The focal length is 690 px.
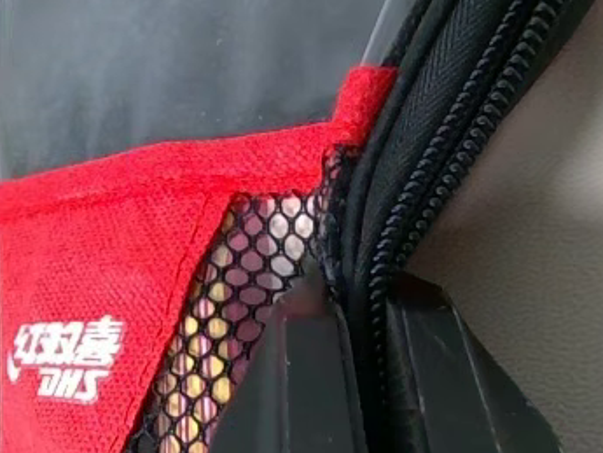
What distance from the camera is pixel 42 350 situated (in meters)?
0.13

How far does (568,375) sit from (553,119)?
0.115 feet

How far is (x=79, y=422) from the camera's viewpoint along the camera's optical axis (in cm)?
12.1

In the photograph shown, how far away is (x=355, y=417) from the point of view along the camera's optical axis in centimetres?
6.9

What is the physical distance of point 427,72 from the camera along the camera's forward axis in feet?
0.27

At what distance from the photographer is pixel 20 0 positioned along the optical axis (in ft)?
0.57

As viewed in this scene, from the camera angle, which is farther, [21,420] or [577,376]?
[21,420]

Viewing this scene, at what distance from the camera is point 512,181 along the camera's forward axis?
0.10 m

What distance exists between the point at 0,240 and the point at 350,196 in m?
0.10

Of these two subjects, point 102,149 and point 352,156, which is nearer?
point 352,156

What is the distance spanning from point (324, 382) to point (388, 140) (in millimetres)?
30

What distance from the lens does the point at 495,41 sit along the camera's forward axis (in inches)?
3.03

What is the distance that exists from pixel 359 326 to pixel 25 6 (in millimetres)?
138

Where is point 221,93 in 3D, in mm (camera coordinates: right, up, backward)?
(-14, 24, -124)

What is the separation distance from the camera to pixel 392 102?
0.08 metres

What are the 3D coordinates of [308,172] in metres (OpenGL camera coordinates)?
(0.001, 0.008, -0.096)

